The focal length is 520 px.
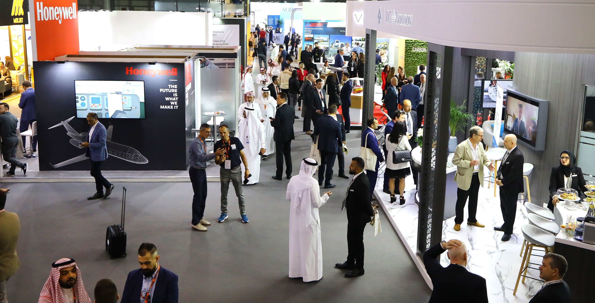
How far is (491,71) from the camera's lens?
12.1 m

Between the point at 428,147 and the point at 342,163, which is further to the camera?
the point at 342,163

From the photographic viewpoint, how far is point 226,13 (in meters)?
19.3

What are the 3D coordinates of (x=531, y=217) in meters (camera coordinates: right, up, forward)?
(2.56, -0.72, 5.68)

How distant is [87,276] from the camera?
18.5ft

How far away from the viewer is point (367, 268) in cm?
593

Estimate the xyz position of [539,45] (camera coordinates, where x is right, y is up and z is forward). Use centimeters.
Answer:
(153, 67, 329)

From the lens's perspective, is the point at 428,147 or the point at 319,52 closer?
the point at 428,147

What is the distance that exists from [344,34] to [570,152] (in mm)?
18360

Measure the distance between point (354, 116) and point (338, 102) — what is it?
3.61 ft

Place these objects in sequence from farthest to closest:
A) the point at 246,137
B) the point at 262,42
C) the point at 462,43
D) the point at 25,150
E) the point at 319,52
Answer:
the point at 262,42, the point at 319,52, the point at 25,150, the point at 246,137, the point at 462,43

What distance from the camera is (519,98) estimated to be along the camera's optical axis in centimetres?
810

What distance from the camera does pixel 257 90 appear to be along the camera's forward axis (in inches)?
706

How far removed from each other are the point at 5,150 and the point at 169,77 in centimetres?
299

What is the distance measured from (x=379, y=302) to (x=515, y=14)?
120 inches

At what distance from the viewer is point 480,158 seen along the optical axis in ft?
21.9

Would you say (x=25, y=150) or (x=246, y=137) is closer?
(x=246, y=137)

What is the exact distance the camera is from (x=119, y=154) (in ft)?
30.5

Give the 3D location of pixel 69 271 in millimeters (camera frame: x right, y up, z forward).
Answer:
(-1541, -809, 3518)

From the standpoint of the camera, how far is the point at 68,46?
389 inches

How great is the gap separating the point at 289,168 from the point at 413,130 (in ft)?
7.49

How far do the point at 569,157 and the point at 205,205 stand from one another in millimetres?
4894

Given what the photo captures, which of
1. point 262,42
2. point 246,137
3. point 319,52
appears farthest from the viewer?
point 262,42
